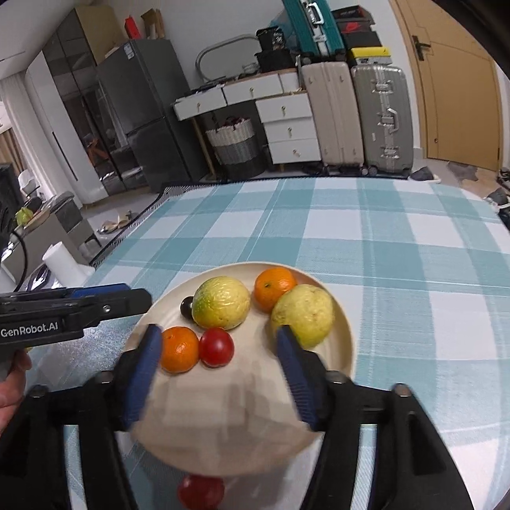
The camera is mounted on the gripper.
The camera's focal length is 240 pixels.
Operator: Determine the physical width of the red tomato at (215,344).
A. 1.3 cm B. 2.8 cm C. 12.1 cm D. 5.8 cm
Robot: B
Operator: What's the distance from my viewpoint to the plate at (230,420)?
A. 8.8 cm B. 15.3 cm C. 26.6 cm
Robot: B
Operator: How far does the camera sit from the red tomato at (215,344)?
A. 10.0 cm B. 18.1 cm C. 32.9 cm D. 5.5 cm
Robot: B
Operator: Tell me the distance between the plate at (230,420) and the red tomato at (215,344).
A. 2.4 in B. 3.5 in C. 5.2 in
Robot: A
